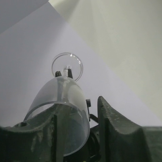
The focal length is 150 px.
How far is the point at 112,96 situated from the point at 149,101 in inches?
12.30

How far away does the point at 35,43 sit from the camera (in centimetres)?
77.8

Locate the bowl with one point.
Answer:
[61, 92]

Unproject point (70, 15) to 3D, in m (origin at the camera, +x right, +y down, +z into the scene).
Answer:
(-0.060, -0.402, 0.902)

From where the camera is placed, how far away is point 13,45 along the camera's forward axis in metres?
0.760

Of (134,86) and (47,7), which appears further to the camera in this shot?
(134,86)

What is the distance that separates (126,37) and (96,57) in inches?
12.29

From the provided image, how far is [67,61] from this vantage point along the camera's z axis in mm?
784

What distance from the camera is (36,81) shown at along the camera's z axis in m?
0.739

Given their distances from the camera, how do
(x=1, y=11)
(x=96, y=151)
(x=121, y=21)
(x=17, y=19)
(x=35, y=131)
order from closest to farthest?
(x=35, y=131) < (x=96, y=151) < (x=1, y=11) < (x=17, y=19) < (x=121, y=21)

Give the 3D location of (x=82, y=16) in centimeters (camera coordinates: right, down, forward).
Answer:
(1.1, -40.7, 91.9)

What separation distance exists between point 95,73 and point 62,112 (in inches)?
26.97

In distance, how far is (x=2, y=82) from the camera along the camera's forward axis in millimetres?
719

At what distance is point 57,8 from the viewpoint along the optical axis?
89.0 centimetres

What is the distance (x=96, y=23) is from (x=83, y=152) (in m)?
0.830

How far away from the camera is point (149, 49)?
98.8cm

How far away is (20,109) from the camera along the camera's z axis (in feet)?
2.310
